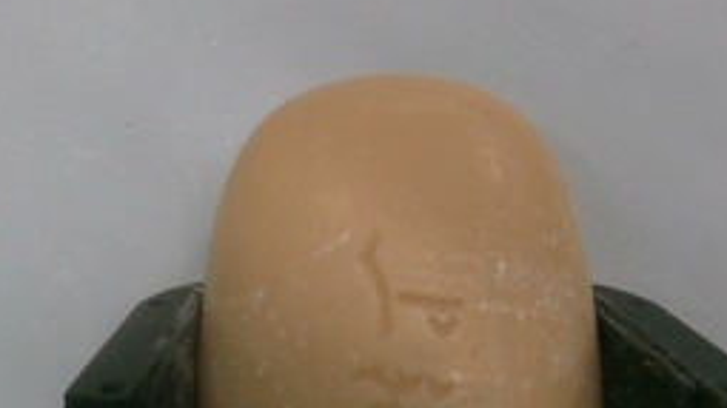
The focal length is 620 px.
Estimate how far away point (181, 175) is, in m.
0.114
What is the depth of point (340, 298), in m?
0.076
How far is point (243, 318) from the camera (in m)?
0.080
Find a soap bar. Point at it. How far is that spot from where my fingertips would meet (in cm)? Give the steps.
Where the fingertips would meet: at (390, 332), depth ≈ 11.2 cm
Soap bar: at (403, 395), depth ≈ 7.3 cm
Forward = object depth − fingertip depth = 7.3 − 11.2 = -3.9 cm
Right of the fingertips ≈ -0.2 cm
Down from the fingertips ≈ 0.5 cm
Straight-line distance = √(forward² + right² + down²) = √((-3.9)² + (-0.2)² + 0.5²) = 3.9 cm
